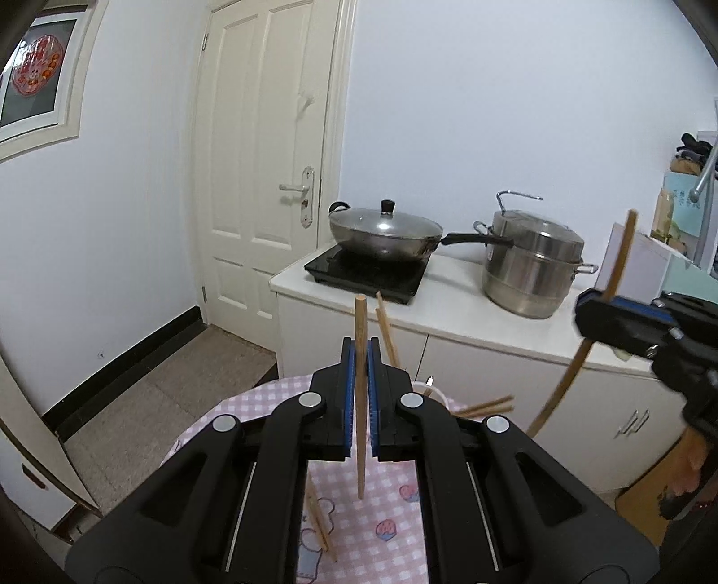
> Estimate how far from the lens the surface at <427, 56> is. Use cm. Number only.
73.3
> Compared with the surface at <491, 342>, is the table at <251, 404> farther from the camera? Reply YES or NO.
NO.
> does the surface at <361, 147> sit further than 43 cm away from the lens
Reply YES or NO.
YES.
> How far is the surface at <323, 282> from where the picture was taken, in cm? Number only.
70.3
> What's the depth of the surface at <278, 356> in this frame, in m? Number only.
0.761
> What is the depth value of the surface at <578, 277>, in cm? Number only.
83.2
